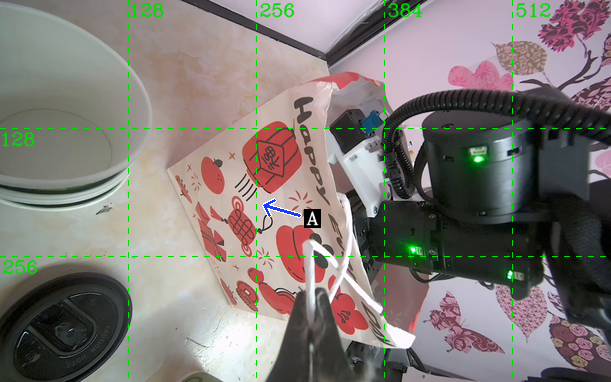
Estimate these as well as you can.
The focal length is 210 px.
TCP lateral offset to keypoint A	left 3.8 centimeters
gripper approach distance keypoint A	10.6 centimeters
